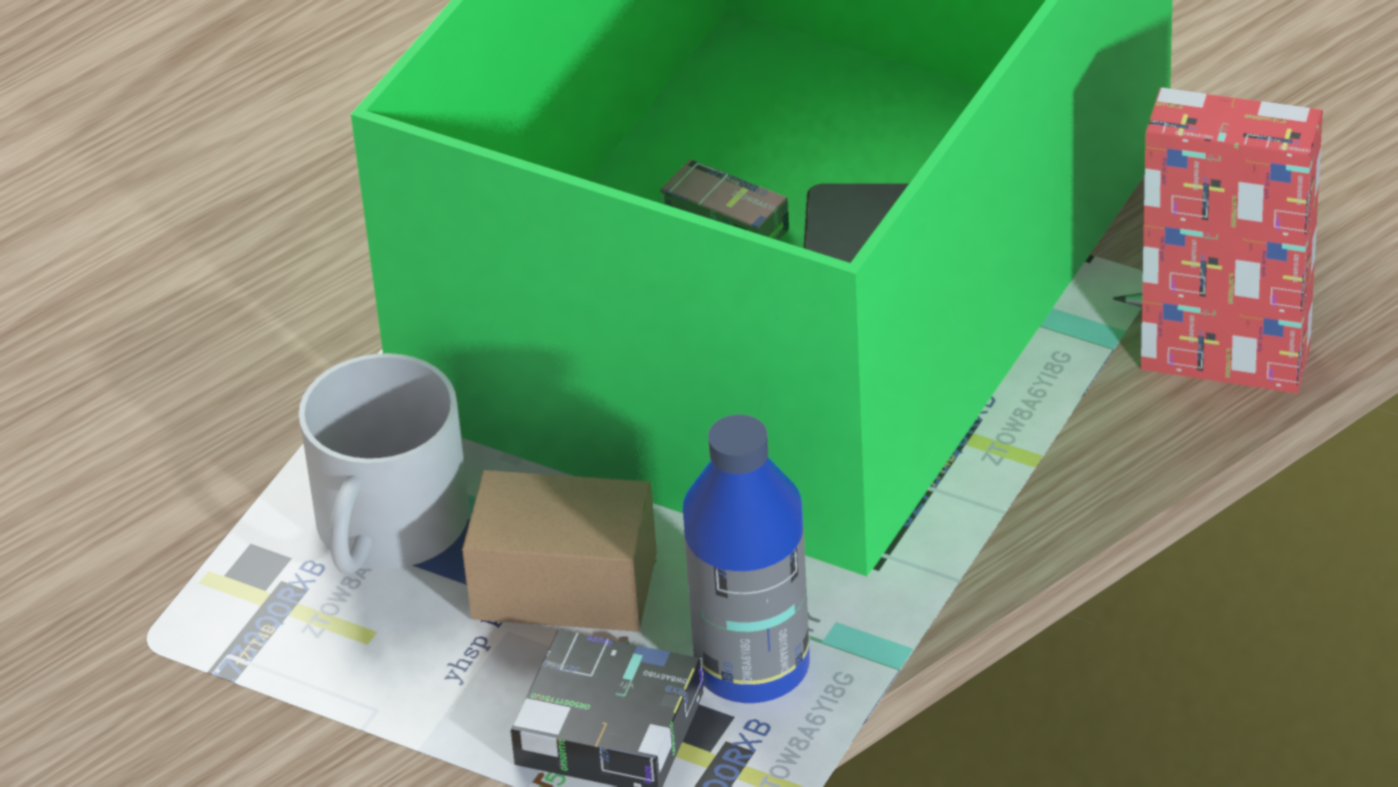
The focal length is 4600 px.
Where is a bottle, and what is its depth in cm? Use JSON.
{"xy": [746, 568], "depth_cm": 234.8}
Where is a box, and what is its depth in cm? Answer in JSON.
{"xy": [560, 550], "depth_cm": 242.9}
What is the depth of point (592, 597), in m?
2.446
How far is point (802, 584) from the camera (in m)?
2.385
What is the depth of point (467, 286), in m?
2.487
